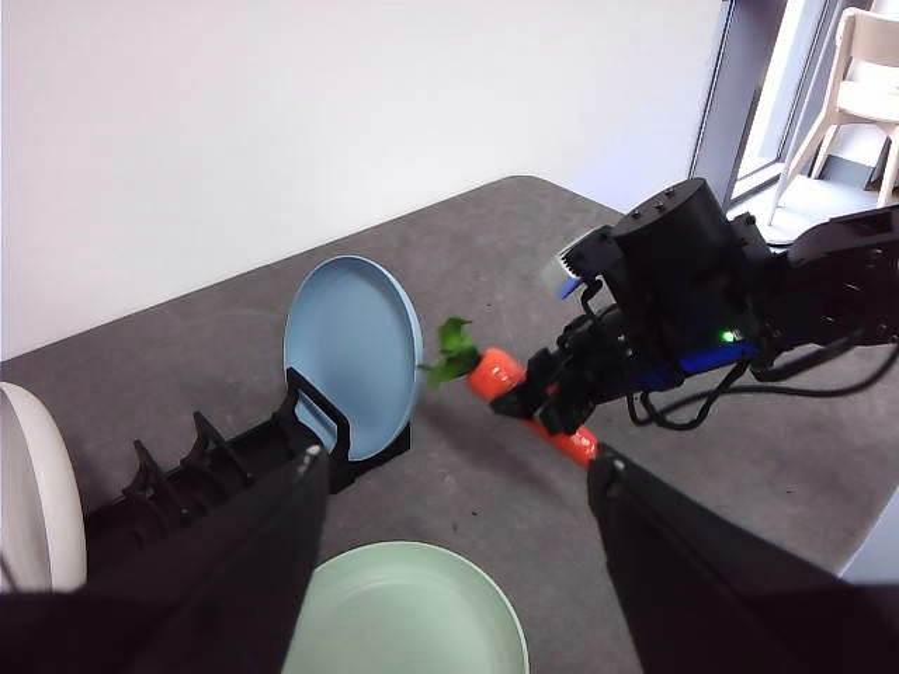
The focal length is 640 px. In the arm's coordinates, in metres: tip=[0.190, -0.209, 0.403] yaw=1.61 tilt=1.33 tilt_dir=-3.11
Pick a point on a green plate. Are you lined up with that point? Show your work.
Green plate: pixel (408, 615)
Spot straight below the gripper: below the picture
Gap right in the picture ≈ -0.030 m
Gap up in the picture ≈ 0.207 m
Picture right, in the arm's axes = (cos(yaw), sin(yaw)) = (cos(1.61), sin(1.61)) = (-0.039, 0.999)
Picture up, in the arm's axes = (-sin(yaw), cos(yaw)) = (-0.999, -0.039)
Move = gap right · picture right + gap up · picture up = -0.030 · (-0.039, 0.999) + 0.207 · (-0.999, -0.039) = (-0.206, -0.038) m
Goal = tip + move = (0.190, -0.209) + (-0.206, -0.038) = (-0.016, -0.247) m
Distance to move = √((-0.206)² + (-0.038)²) = 0.209 m
Lined up (within 0.02 m)? 0.209 ≥ 0.02, so no
